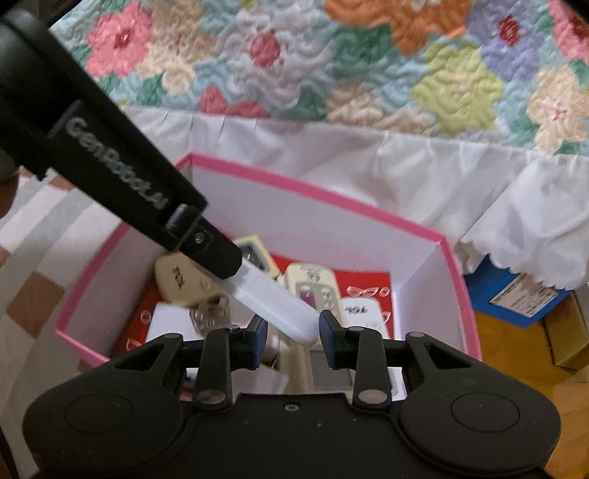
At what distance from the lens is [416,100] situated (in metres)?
0.248

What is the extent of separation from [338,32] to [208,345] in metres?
0.278

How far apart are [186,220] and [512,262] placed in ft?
1.259

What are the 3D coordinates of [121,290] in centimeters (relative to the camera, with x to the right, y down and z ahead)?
(-13.0, 2.7, 18.0)

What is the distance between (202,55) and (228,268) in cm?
31.2

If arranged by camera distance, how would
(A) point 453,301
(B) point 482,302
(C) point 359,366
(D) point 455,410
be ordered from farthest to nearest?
(B) point 482,302, (A) point 453,301, (C) point 359,366, (D) point 455,410

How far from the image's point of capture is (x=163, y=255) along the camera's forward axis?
0.248m

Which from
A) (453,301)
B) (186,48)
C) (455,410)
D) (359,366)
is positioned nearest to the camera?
(455,410)

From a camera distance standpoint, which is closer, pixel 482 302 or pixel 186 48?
pixel 186 48

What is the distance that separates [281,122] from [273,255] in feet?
0.536

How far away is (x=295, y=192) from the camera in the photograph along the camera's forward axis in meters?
0.261

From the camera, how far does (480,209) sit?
0.323 meters

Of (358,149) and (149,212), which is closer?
(149,212)

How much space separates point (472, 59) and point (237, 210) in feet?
1.098

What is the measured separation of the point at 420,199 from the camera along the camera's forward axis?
0.315 m

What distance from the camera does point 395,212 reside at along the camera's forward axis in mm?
333

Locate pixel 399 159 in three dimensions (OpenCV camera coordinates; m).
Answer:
(0.131, -0.115, 0.298)

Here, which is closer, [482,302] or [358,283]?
[358,283]

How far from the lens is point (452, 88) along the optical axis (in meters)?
0.229

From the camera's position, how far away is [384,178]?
1.033 feet

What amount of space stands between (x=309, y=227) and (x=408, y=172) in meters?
0.144

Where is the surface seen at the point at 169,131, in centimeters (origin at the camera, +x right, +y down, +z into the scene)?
(-17.9, -18.1, 34.4)

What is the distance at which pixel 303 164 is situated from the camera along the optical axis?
34.9cm
